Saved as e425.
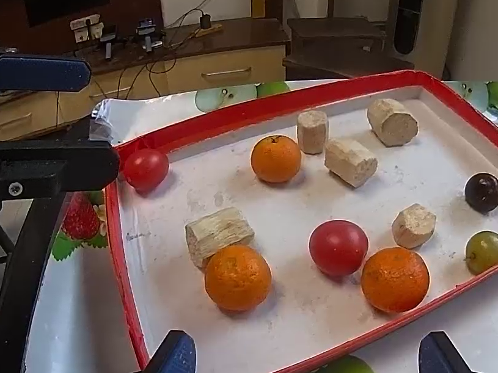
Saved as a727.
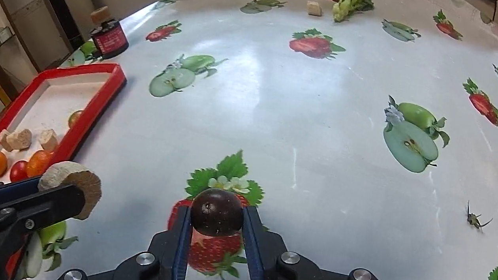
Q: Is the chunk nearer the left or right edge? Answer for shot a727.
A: Left.
